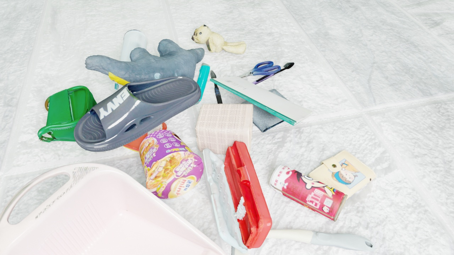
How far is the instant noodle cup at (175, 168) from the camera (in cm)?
62.1
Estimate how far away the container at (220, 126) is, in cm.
68.6
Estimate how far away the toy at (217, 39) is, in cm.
93.0
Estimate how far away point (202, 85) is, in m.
0.839
